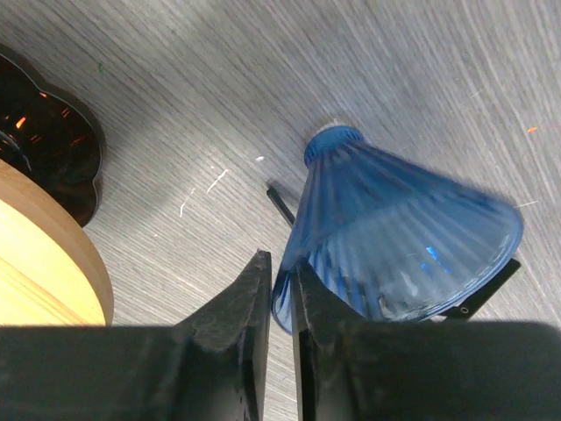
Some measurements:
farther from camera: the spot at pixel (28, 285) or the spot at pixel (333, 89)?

The spot at pixel (333, 89)

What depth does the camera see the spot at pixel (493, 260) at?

15.1 cm

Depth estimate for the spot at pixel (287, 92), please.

17.4 cm

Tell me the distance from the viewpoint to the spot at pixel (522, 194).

23.1 cm

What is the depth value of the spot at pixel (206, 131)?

17.9 cm

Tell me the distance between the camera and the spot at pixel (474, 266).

15.3 cm

